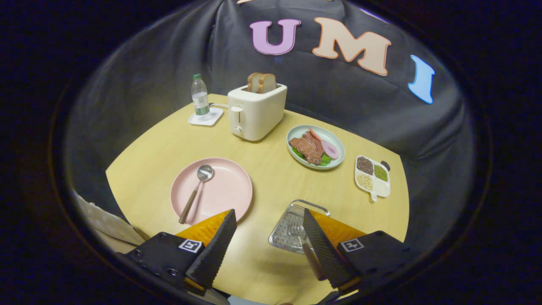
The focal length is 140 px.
Seen from the camera, the spot at pixel column 308, row 133 lies further off than the spot at pixel column 225, row 232 by about 36.6 cm.
The vector from the spot at pixel column 329, row 137 to the spot at pixel column 225, row 232 has a length of 48.2 cm.
As the crow flies, the spot at pixel column 238, row 126 to the spot at pixel column 385, row 138 is 67.9 cm.
